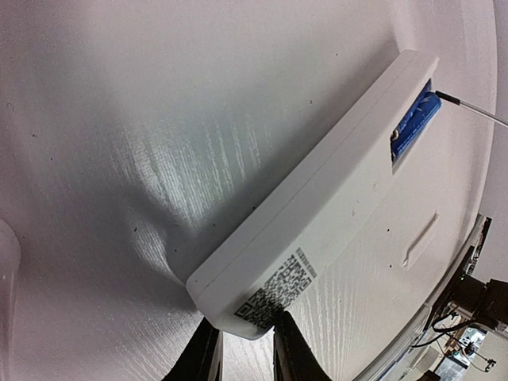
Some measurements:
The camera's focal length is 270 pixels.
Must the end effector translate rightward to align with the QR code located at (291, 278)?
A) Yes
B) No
A)
